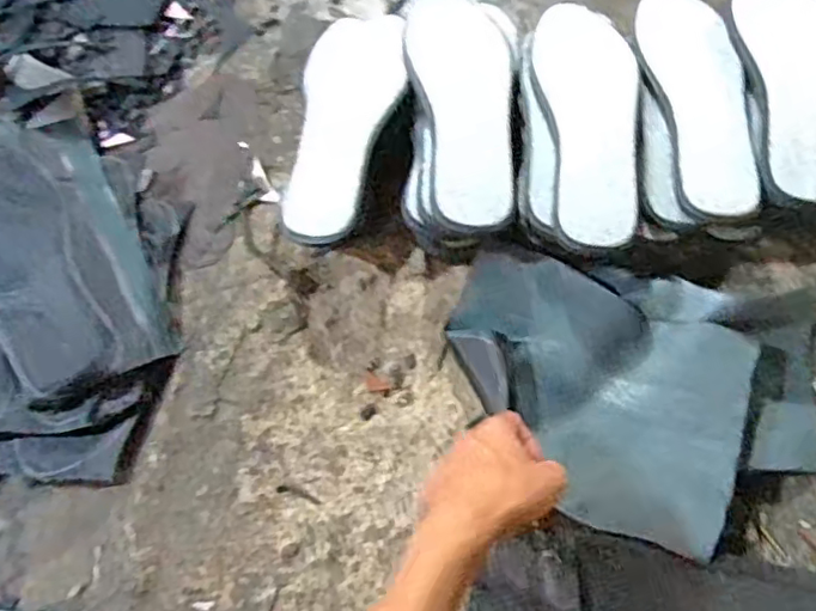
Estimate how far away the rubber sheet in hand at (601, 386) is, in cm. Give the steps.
Edges: (446, 336), (741, 454)
Real span: about 26.7 cm
Span in the image = sqrt((741 - 446)^2 + (454 - 336)^2) = 318 px
Focal length: about 690 px
Depth = focal length * real span / span in the image = 690 * 26.7 / 318 = 57.9 cm
